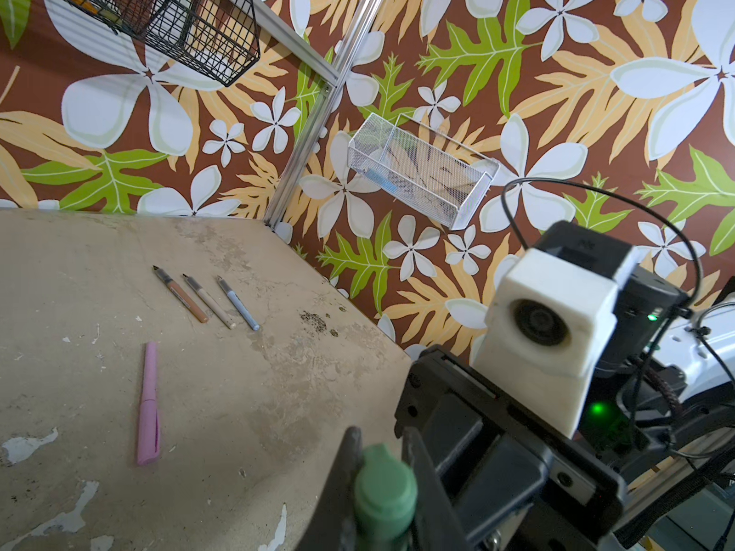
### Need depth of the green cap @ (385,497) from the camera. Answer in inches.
Around 2.6 inches.

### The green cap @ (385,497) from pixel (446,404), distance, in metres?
Estimated: 0.084 metres.

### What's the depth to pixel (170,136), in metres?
Estimated at 0.566 metres.

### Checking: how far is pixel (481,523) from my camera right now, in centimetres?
Roughly 10.7 centimetres from the viewpoint.

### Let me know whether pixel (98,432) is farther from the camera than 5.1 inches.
yes

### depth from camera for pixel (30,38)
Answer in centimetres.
It's roughly 37.9 centimetres from the lens.

